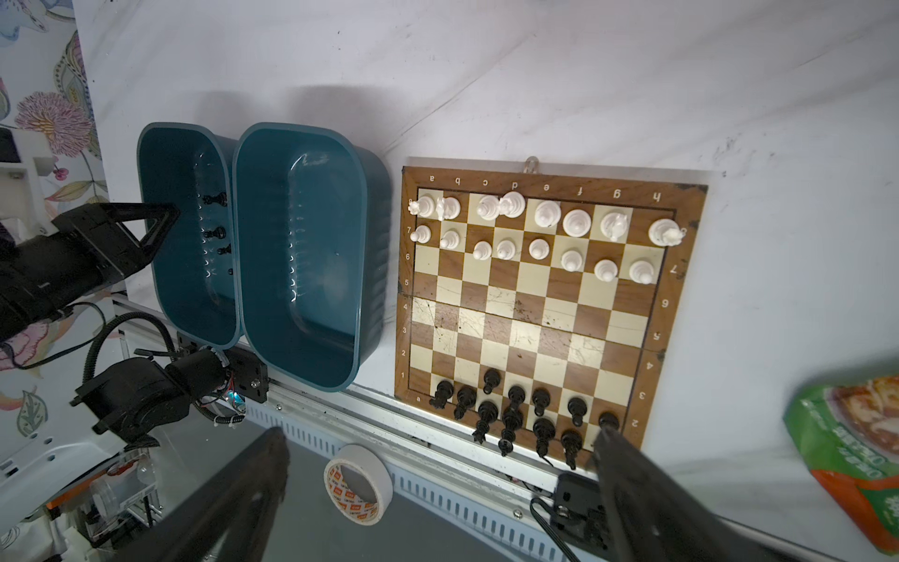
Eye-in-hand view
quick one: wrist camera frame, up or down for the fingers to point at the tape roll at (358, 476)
down
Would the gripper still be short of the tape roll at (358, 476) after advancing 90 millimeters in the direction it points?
yep
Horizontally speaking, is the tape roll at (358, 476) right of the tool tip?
nope
